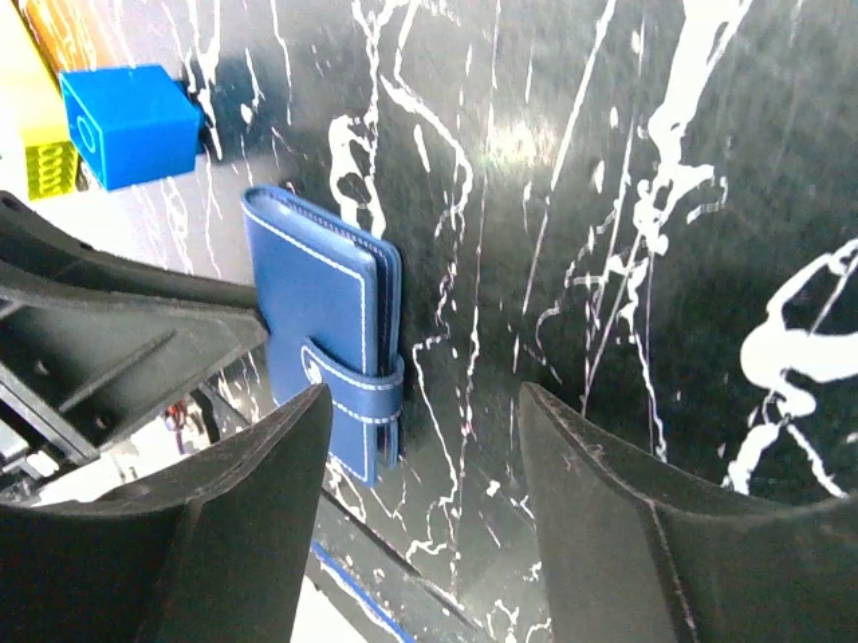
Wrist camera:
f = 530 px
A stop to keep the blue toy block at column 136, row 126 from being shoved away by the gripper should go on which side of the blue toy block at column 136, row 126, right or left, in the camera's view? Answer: Left.
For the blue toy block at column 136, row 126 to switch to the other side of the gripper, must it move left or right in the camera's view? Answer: Right.
